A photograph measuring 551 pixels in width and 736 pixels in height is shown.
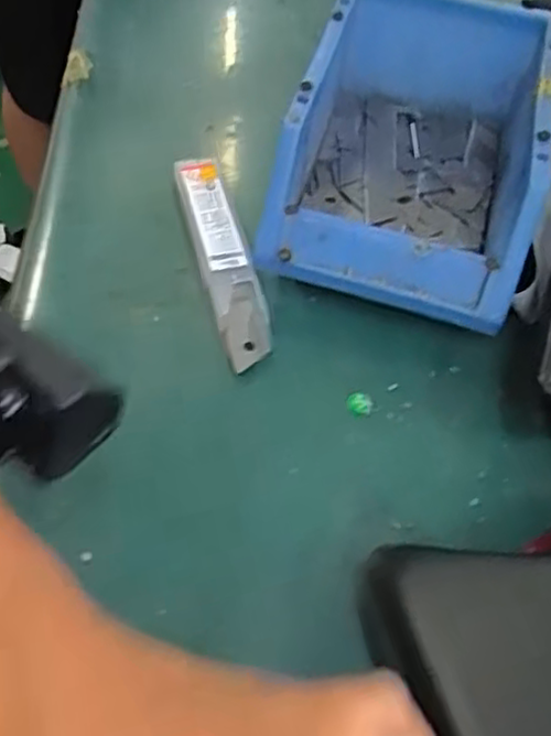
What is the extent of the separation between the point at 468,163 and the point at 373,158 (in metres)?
0.054

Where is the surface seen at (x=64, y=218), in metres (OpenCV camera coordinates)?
(-0.114, -0.080, 0.415)

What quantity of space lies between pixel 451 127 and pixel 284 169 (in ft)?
0.501

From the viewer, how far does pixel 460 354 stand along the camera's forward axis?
383 mm

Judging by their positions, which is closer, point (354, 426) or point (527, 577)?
point (527, 577)

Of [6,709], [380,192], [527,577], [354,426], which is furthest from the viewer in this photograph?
[380,192]

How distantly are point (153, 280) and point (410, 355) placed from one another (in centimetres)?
12.9

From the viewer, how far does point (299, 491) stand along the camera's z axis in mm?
338

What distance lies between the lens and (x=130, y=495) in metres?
0.324

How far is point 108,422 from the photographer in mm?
244

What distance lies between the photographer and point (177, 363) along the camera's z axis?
0.366 meters

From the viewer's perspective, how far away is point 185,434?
0.344m

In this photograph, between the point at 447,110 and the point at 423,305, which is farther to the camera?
the point at 447,110

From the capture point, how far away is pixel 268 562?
1.053ft

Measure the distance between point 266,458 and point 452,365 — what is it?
10.3cm

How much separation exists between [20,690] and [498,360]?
276 millimetres

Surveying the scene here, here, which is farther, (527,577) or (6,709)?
(527,577)

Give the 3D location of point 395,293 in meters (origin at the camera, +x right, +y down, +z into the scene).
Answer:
(0.054, -0.034, 0.364)

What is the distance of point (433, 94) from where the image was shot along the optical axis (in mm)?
462

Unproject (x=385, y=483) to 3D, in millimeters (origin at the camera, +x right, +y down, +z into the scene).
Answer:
(46, 48, 344)

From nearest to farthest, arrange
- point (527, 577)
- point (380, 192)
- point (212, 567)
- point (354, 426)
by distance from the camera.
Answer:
point (527, 577), point (212, 567), point (354, 426), point (380, 192)

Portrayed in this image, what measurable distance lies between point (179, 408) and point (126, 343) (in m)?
0.045

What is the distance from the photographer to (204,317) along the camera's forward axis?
0.375 metres
